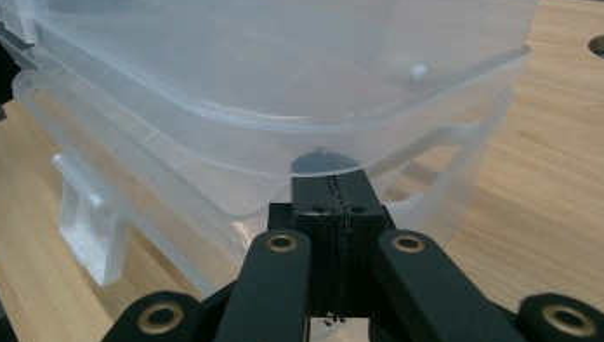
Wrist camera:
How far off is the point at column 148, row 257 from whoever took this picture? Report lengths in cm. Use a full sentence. From the lens, the point at column 148, row 257 is about 27.8 cm away.
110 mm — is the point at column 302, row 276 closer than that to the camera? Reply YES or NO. YES
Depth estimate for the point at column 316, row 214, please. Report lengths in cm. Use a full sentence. The point at column 316, row 214 has a depth from the camera of 8.4 cm.
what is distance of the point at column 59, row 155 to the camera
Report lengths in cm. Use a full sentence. The camera is separated from the point at column 59, row 155 by 22.5 cm.
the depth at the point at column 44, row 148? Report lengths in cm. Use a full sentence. The depth of the point at column 44, row 148 is 39.2 cm.
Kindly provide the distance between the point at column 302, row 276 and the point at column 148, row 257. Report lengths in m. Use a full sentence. The distance of the point at column 302, row 276 from the point at column 148, row 257 is about 0.246 m.
